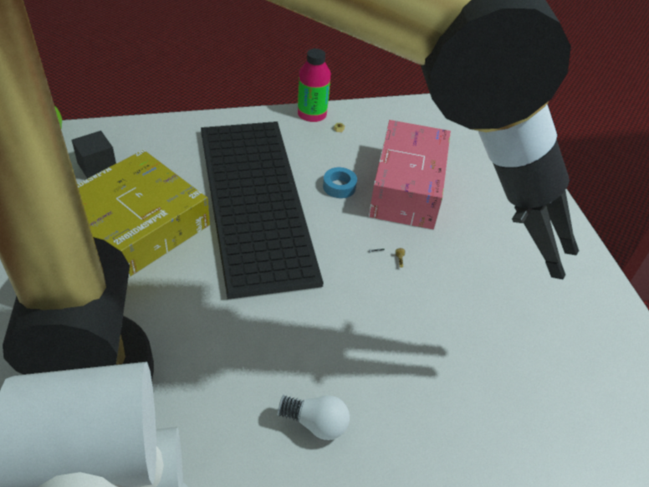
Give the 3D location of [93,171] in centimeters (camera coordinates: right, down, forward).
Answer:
(-35.1, -11.0, 101.3)

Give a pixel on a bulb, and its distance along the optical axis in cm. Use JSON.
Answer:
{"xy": [317, 414], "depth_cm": 73.1}

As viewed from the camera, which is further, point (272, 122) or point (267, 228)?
point (272, 122)

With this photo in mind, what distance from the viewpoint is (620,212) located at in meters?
2.121

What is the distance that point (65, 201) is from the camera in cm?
56.3

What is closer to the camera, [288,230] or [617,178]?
[288,230]

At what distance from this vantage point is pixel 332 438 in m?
0.736

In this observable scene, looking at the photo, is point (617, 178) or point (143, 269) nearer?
point (143, 269)

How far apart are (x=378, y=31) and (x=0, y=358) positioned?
605 mm

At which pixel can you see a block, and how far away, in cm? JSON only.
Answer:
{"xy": [94, 153], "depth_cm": 99.3}

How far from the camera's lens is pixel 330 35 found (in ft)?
8.971

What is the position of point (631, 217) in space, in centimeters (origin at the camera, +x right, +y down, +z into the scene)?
(97.0, -8.1, 210.8)

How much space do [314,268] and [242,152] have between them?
10.27 inches

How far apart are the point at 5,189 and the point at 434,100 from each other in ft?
1.123

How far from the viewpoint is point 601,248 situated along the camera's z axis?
3.275 feet

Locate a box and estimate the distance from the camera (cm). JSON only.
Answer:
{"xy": [411, 175], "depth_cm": 97.9}

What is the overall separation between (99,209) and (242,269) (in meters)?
0.209

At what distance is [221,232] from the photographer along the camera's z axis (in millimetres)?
947

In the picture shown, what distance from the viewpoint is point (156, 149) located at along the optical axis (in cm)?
108.0

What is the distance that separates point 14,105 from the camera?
1.562 ft
